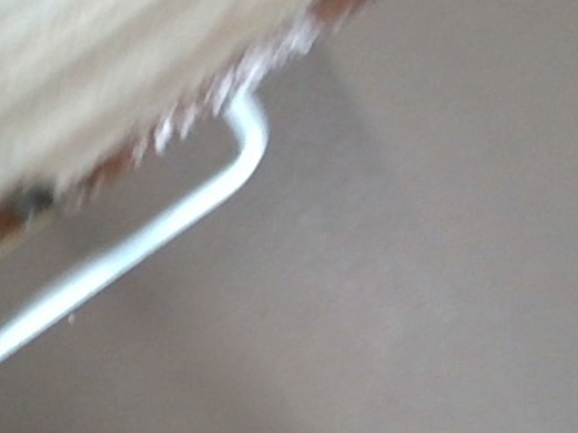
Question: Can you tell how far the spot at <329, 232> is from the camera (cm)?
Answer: ~41.7 cm

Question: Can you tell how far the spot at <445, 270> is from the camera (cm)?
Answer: ~44.2 cm

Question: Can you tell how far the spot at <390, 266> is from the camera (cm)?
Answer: ~43.2 cm

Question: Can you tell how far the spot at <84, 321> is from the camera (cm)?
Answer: ~39.1 cm

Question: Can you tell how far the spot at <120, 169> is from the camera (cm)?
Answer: ~19.7 cm

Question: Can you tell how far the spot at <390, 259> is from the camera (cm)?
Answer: ~43.1 cm

